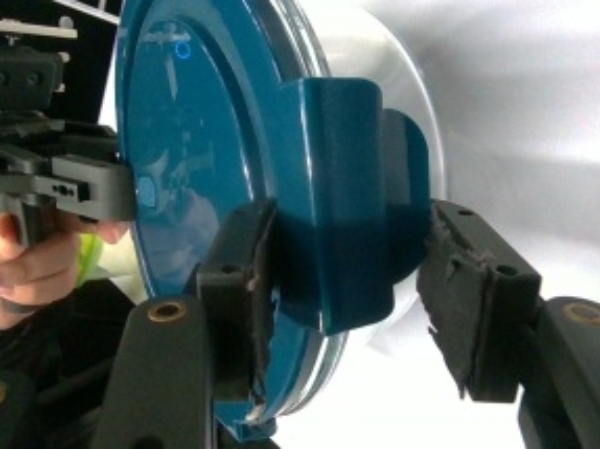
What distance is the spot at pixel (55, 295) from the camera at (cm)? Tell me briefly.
The depth of the spot at pixel (55, 295) is 27.2 cm.
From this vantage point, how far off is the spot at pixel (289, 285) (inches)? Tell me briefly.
The camera is separated from the spot at pixel (289, 285) by 3.6 in.
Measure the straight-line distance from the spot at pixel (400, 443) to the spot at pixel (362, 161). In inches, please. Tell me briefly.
The distance from the spot at pixel (400, 443) to the spot at pixel (362, 161) is 5.8 in.
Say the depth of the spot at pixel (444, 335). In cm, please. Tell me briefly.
The spot at pixel (444, 335) is at a depth of 8.8 cm.
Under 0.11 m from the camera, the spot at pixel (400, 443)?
no
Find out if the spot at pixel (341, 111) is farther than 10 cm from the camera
no
